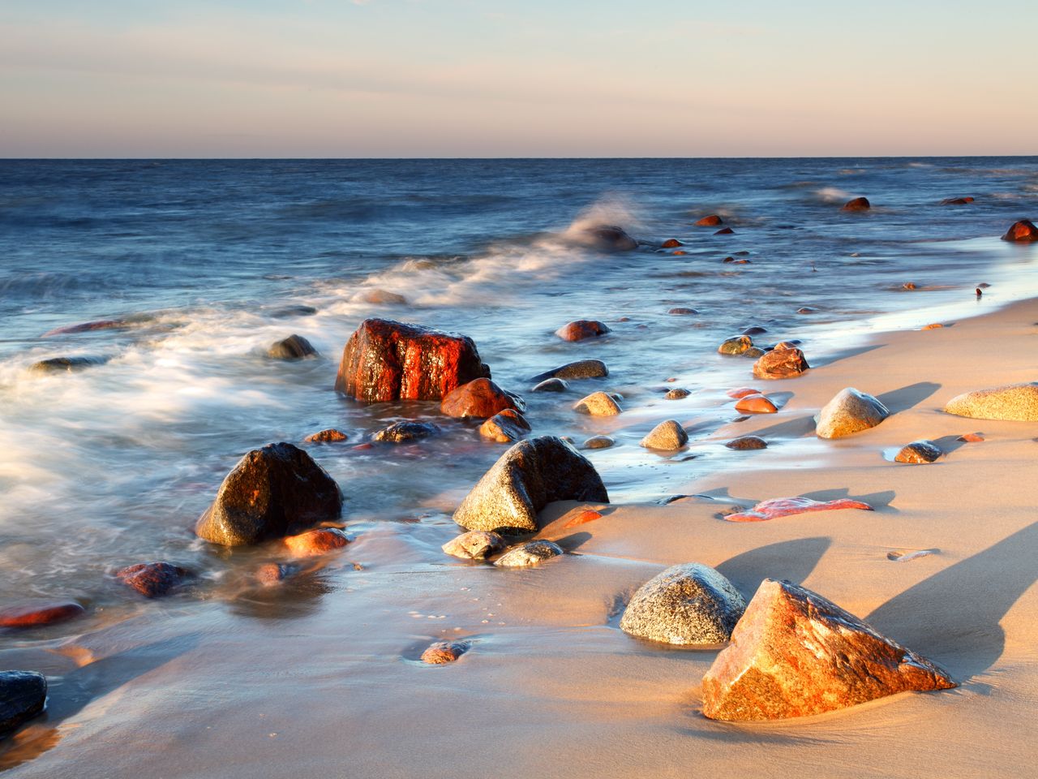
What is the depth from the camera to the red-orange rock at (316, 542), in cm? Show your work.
Opposite edges: (289, 551), (343, 533)
True span across the line of sight ~ 25.3 cm
Span in pixels = sqrt((343 - 289)**2 + (551 - 533)**2) = 57 px
Focal length ~ 900 px
Depth = focal length * true span / span in pixels = 900 * 25.3 / 57 = 399.5 cm
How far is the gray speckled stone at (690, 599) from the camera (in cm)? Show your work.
Opposite edges: (627, 604), (746, 604)
True span across the line of sight ~ 35.8 cm
Span in pixels = 746 - 627 = 119 px
Depth = focal length * true span / span in pixels = 900 * 35.8 / 119 = 270.8 cm
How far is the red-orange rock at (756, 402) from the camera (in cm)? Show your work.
Opposite edges: (735, 409), (776, 406)
True span across the line of sight ~ 27.5 cm
Span in pixels = sqrt((776 - 735)**2 + (409 - 406)**2) = 41 px
Depth = focal length * true span / span in pixels = 900 * 27.5 / 41 = 603.7 cm
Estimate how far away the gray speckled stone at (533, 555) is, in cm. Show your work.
Opposite edges: (496, 565), (557, 544)
True span across the line of sight ~ 25.4 cm
Span in pixels = sqrt((557 - 496)**2 + (565 - 544)**2) = 65 px
Depth = focal length * true span / span in pixels = 900 * 25.4 / 65 = 351.7 cm
